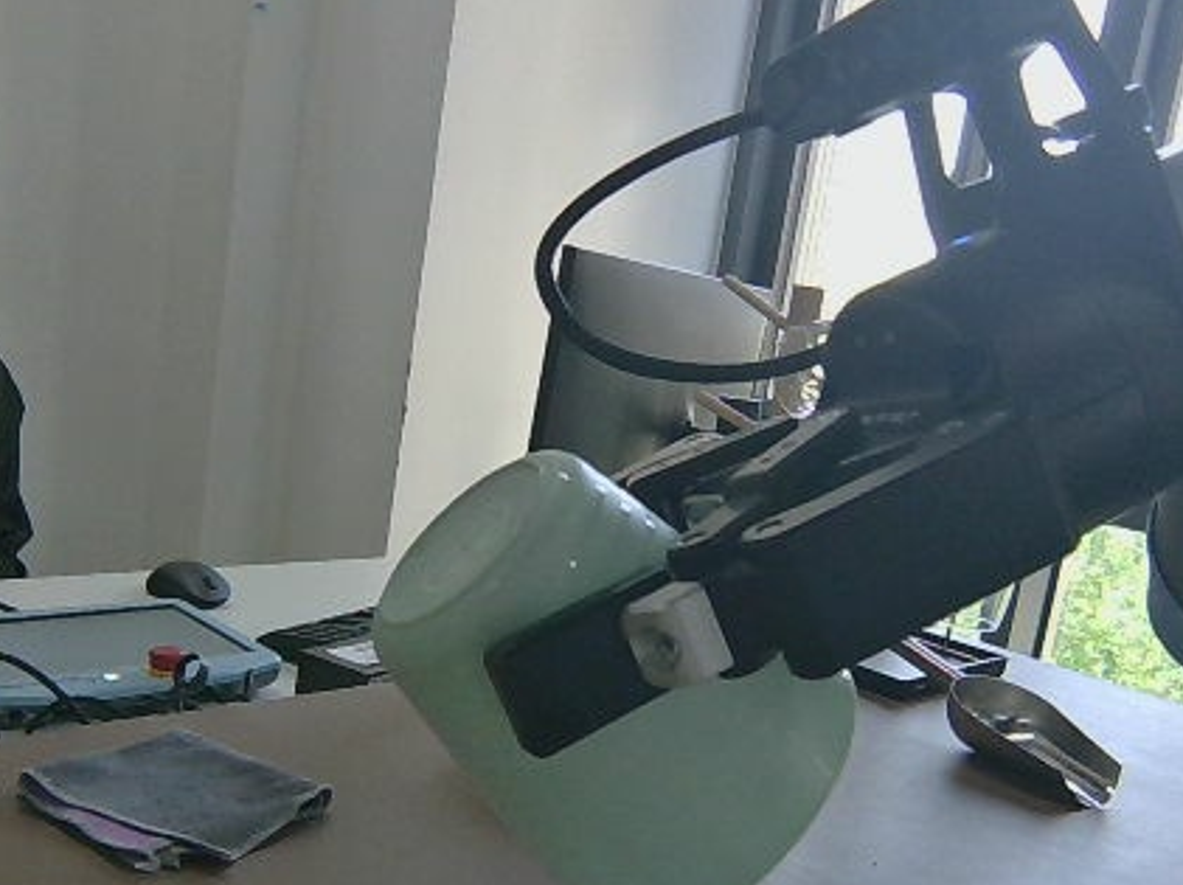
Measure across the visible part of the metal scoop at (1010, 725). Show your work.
Actual size: about 15.5 cm
Edge pixels: (954, 685), (1112, 797)
Size in the image = sqrt((1112 - 954)^2 + (797 - 685)^2) = 194 px
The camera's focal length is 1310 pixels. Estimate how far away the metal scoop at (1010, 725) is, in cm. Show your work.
Distance from the camera = focal length * actual size / size in the image = 1310 * 15.5 / 194 = 104.7 cm
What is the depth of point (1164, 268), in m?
0.267
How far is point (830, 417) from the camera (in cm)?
30.0
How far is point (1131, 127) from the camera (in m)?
0.272
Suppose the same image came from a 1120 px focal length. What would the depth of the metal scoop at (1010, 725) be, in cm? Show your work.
Distance from the camera = focal length * actual size / size in the image = 1120 * 15.5 / 194 = 89.5 cm
